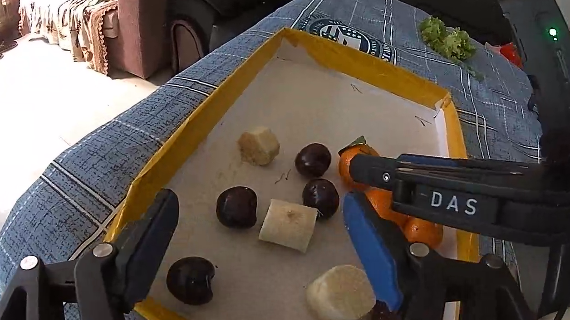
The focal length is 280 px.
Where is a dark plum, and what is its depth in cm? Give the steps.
Location: (237, 207)
Edge pixels: (236, 186), (236, 229)
Apparent size = 229 - 186 = 43 px
Actual size ≈ 2.8 cm
Depth = focal length * actual size / apparent size = 280 * 2.8 / 43 = 18.2 cm
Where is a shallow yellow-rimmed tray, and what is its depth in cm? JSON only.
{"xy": [154, 172], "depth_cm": 16.1}
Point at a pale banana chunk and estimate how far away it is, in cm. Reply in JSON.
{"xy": [288, 225], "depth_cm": 15.5}
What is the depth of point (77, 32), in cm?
137.3
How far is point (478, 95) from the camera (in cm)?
36.4
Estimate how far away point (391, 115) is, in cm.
29.5
